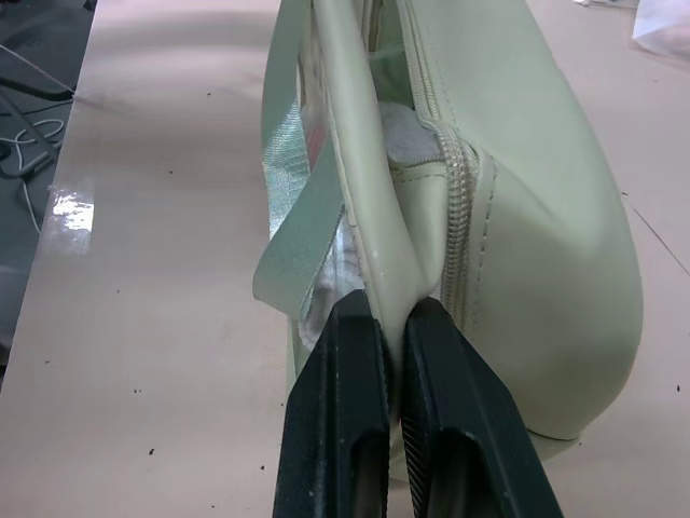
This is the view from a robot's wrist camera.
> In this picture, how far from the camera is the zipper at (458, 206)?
Around 93 mm.
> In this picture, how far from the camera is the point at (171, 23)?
Around 413 mm.
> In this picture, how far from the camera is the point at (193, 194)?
Around 280 mm.
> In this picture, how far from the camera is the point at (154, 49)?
Around 383 mm.
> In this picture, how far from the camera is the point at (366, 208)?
Around 78 mm.
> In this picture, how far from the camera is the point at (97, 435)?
Around 192 mm.
